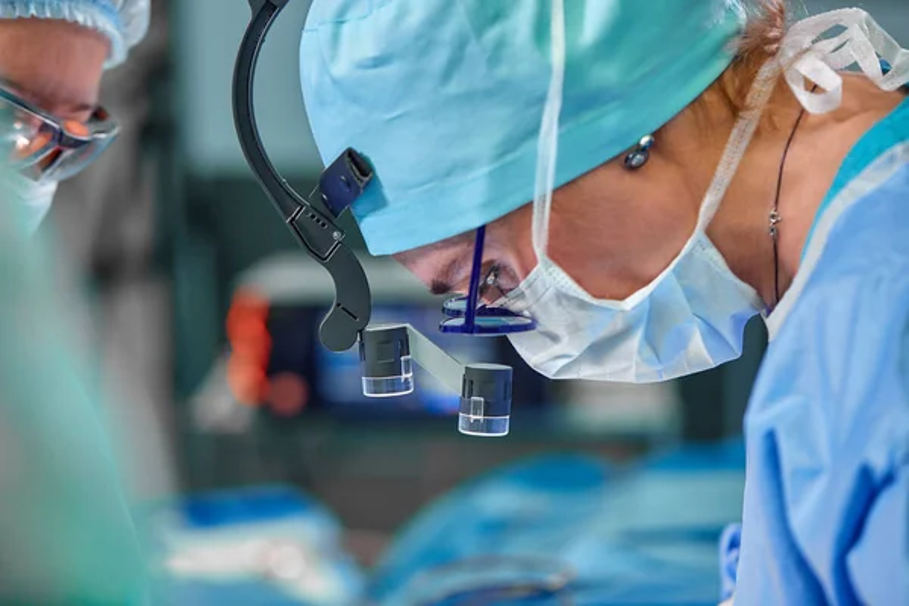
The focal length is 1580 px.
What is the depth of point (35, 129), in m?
0.780
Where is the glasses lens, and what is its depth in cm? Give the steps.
Pixel: (488, 324)
Endpoints: (440, 327), (535, 323)
Apparent size = √((535 - 440)² + (327 - 323)²) = 95 px
True size ≈ 4.5 cm
Depth = focal length × true size / apparent size = 1580 × 4.5 / 95 = 74.8 cm
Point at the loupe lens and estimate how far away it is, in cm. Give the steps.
Pixel: (387, 361)
Endpoints: (384, 326), (388, 396)
Apparent size = √((388 - 384)² + (396 - 326)²) = 70 px
True size ≈ 3.3 cm
Depth = focal length × true size / apparent size = 1580 × 3.3 / 70 = 74.5 cm
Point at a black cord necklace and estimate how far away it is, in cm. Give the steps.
Pixel: (776, 211)
Endpoints: (774, 306), (802, 108)
Apparent size = √((802 - 774)² + (306 - 108)²) = 200 px
True size ≈ 9.1 cm
Depth = focal length × true size / apparent size = 1580 × 9.1 / 200 = 71.9 cm
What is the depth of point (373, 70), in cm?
72.1
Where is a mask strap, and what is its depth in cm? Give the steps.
Pixel: (738, 141)
Endpoints: (697, 232), (774, 59)
Apparent size = √((774 - 697)² + (232 - 59)²) = 189 px
True size ≈ 8.6 cm
Depth = focal length × true size / apparent size = 1580 × 8.6 / 189 = 71.9 cm
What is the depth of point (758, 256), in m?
0.727
